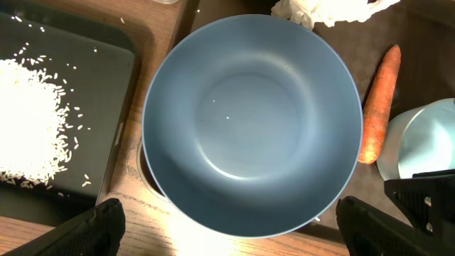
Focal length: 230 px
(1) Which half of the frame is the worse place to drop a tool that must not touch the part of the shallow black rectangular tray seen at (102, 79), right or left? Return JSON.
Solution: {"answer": "left"}
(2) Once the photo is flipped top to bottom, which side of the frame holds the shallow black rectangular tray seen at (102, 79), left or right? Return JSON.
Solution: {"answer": "left"}
